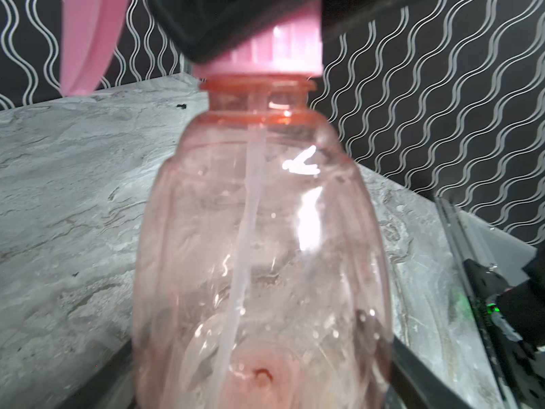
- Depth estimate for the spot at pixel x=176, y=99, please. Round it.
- The spot at pixel x=176, y=99 sits about 0.47m away.
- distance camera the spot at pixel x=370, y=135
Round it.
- Looks like 0.56m.
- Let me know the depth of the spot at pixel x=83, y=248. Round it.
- Estimated at 0.22m.
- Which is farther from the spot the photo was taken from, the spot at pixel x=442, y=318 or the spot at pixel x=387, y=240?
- I'd go with the spot at pixel x=387, y=240.
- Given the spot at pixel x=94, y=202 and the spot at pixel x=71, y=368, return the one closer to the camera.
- The spot at pixel x=71, y=368 is in front.
